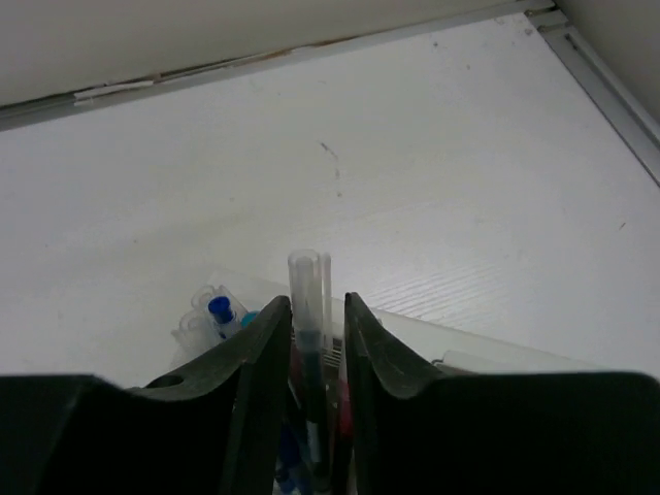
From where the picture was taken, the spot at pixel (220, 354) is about 9 cm away.
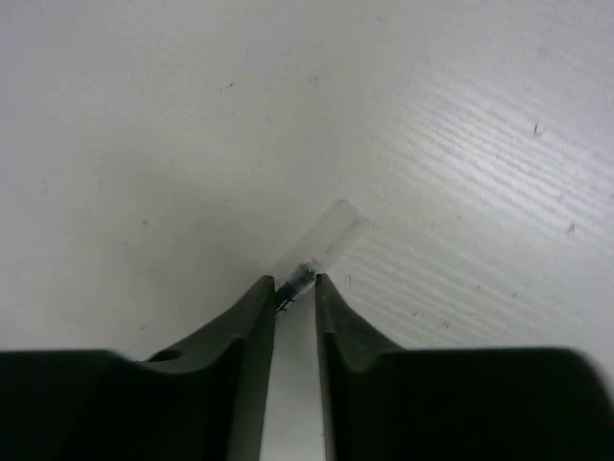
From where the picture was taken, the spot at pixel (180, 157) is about 15 cm away.
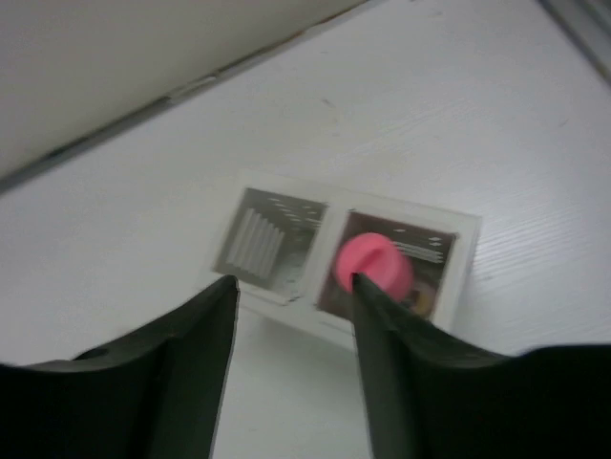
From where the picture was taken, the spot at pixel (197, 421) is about 9 cm away.
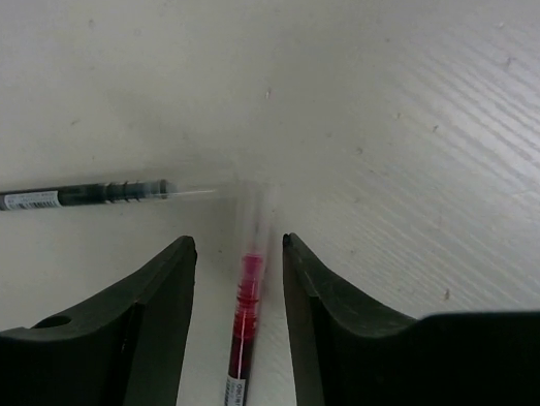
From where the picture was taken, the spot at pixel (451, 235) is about 16 cm away.
